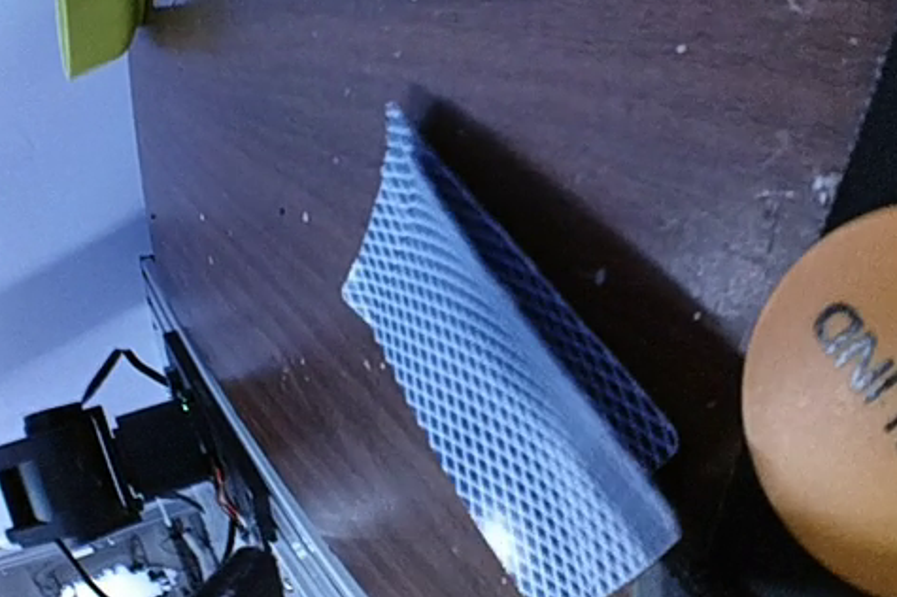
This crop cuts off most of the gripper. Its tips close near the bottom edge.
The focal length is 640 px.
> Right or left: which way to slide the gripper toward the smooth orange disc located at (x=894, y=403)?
Right
